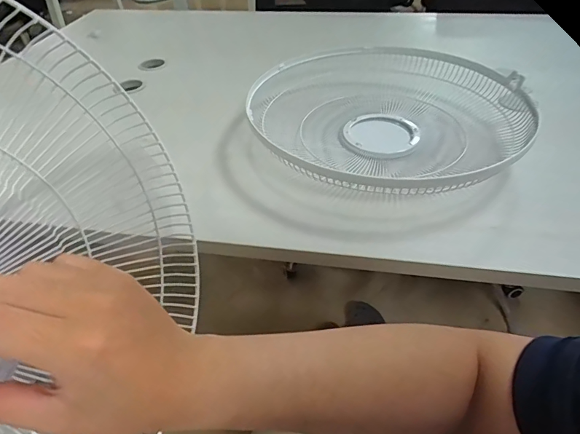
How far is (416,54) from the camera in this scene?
2.771 ft

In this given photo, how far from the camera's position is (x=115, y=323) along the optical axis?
0.220 metres

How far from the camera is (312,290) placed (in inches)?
52.27

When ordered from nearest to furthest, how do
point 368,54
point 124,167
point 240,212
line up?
1. point 124,167
2. point 240,212
3. point 368,54

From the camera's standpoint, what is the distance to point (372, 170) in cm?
64.9

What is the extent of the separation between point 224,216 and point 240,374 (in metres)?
0.324

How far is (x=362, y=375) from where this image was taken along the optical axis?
0.311m

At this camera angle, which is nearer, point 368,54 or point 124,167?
point 124,167

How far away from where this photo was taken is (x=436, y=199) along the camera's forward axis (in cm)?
57.3

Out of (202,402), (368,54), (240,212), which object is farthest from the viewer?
(368,54)

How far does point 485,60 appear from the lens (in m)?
1.096

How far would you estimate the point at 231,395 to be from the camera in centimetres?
26.9

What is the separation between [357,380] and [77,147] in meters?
0.303

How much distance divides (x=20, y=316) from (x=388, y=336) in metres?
0.268

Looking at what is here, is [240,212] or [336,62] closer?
[240,212]

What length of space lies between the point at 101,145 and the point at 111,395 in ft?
0.749

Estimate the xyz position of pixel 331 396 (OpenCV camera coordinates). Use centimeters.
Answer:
(3.0, 12.9, 29.8)

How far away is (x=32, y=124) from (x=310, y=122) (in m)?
0.445

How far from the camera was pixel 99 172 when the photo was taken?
379mm

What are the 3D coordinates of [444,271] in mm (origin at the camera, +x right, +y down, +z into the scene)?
(190, 67, 508)

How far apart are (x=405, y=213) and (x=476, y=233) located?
94mm

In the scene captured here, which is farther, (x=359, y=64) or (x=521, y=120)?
(x=359, y=64)

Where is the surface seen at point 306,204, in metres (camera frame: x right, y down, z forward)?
(0.023, -0.018, 0.592)
